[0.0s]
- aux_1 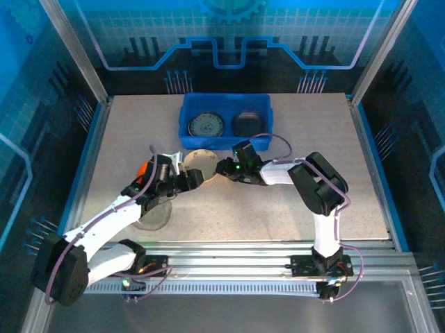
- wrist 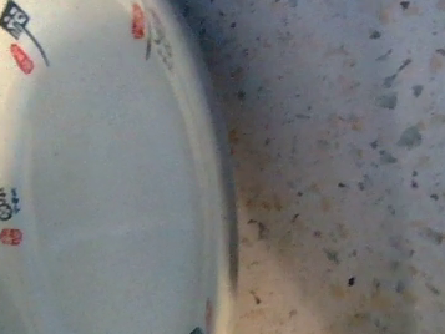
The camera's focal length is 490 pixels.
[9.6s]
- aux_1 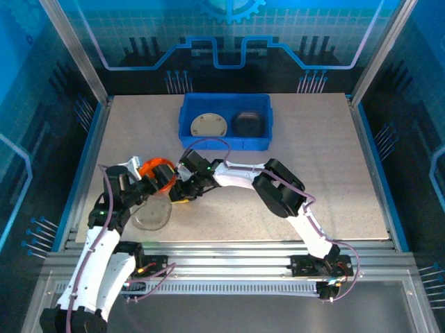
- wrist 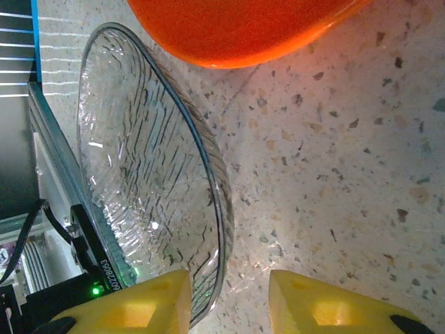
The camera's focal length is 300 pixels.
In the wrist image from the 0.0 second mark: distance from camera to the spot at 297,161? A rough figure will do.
The spot at 297,161 sits about 10 cm away.
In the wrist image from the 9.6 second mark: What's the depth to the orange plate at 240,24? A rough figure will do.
Its depth is about 8 cm.
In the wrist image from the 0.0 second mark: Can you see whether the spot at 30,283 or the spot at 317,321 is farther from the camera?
It's the spot at 30,283.
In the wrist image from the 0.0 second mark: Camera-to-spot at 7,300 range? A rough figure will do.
Approximately 18 cm.
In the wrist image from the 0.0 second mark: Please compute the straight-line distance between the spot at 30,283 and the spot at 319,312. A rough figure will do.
13 cm or so.
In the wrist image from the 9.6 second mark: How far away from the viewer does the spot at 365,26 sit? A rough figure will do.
Maybe 7 cm.
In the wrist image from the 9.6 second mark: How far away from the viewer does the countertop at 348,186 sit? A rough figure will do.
Roughly 8 cm.
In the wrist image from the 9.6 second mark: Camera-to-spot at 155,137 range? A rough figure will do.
16 cm or so.
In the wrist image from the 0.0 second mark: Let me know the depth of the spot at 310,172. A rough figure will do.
Approximately 9 cm.
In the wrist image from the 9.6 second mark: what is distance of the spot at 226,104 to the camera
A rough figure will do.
11 cm.
